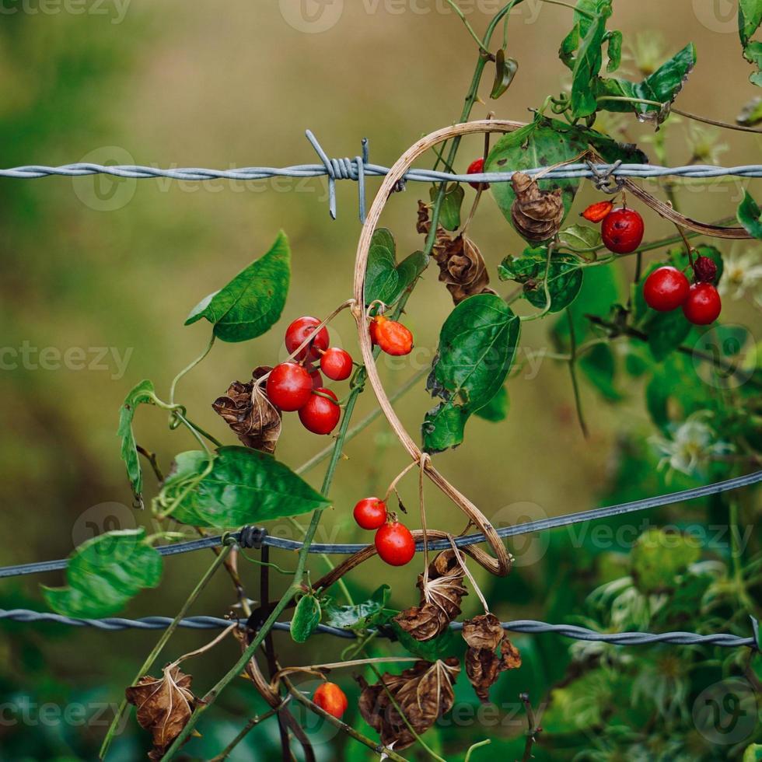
What's nearer the camera in this picture, the point at (x=68, y=601) or the curled dry leaf near (x=456, y=260)?
a: the curled dry leaf near (x=456, y=260)
b: the point at (x=68, y=601)
=> b: the point at (x=68, y=601)
What's the distance from my viewpoint to the heart-shaped green leaf near (x=106, y=574)?
a: 3711 millimeters
b: 381 millimeters
c: 1738 millimeters
d: 814 millimeters
=> b: 381 millimeters
So how far is the green foliage near (x=233, y=490) from the cluster of red berries near (x=308, y=378)?
a: 73 millimeters
b: 47 millimeters
=> b: 47 millimeters
what depth is the green foliage near (x=233, y=490) at
a: 393 millimeters
b: 254 millimeters
=> a: 393 millimeters
